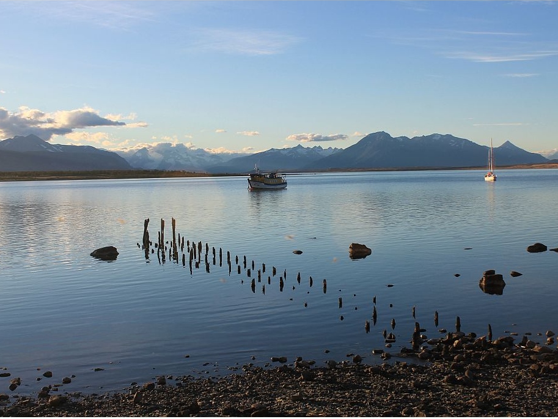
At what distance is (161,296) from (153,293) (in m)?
1.35

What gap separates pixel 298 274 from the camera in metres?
40.2

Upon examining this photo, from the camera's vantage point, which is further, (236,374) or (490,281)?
(490,281)

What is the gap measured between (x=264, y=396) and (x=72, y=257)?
40694mm

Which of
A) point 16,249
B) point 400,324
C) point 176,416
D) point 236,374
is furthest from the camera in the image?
point 16,249

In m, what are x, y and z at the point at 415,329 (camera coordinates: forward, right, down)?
(24.81, 6.60, 5.77)

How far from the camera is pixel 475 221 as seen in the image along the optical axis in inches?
3010

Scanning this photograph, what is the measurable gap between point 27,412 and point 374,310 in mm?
17337

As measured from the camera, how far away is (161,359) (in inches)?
916

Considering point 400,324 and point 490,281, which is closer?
point 400,324

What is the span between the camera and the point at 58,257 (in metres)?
52.9

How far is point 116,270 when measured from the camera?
1805 inches

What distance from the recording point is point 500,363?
20.8 meters

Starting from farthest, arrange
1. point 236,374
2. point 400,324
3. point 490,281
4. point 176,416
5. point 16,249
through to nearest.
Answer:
point 16,249 → point 490,281 → point 400,324 → point 236,374 → point 176,416

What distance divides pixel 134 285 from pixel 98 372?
1861cm

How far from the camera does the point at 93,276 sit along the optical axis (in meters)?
43.2

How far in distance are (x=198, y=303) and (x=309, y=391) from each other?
16.6 meters

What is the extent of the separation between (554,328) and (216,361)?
17.2m

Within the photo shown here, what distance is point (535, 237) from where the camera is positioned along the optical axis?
196 ft

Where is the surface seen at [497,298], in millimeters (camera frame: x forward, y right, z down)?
(32254, 13740, 5568)

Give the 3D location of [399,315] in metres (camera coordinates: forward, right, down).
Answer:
(29.15, 6.81, 5.98)

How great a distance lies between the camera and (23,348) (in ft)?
83.8

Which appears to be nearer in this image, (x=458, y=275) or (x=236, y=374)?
(x=236, y=374)
